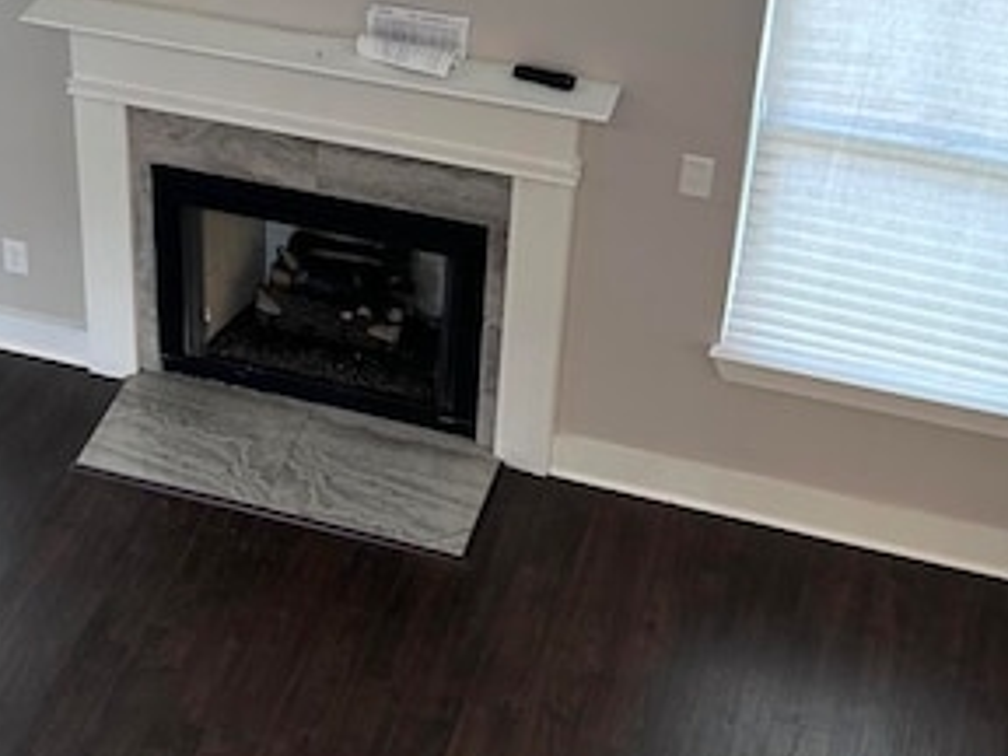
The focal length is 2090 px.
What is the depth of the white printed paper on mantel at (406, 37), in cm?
615.2
